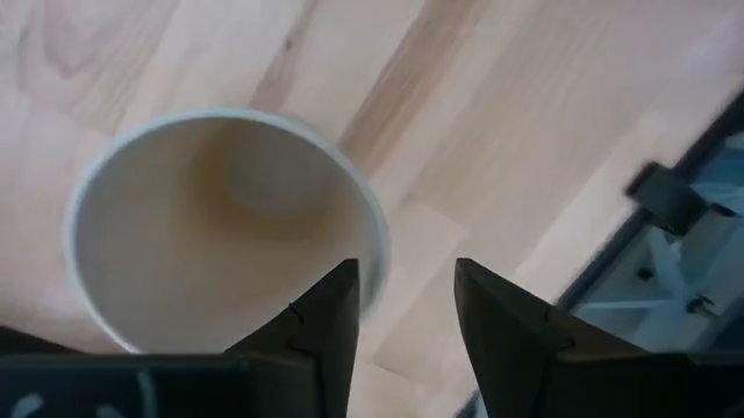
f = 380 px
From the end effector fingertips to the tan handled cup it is 12.1 centimeters.
